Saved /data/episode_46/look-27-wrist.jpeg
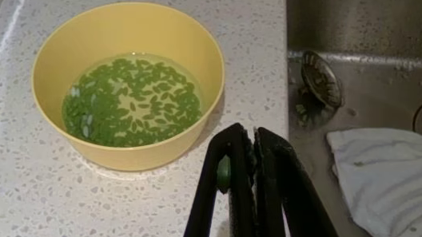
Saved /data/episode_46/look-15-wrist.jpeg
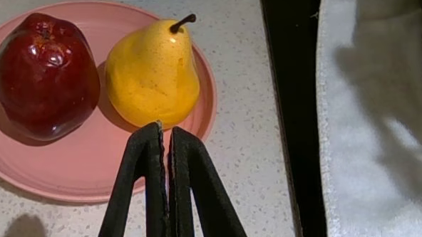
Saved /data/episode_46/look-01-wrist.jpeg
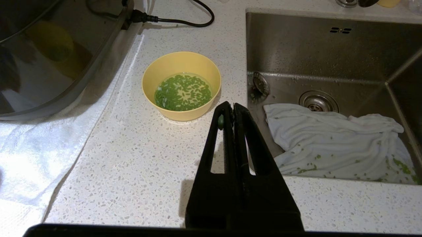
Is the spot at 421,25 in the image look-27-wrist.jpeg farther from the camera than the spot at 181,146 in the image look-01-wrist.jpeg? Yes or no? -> Yes.
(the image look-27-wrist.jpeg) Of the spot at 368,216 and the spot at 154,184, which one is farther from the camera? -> spot at 368,216
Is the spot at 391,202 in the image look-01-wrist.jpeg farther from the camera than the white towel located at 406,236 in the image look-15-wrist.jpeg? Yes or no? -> No.
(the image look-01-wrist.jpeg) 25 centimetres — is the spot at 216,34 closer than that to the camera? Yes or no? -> No.
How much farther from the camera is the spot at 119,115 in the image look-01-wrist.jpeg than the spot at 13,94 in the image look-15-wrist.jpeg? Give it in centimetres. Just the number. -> 4.4
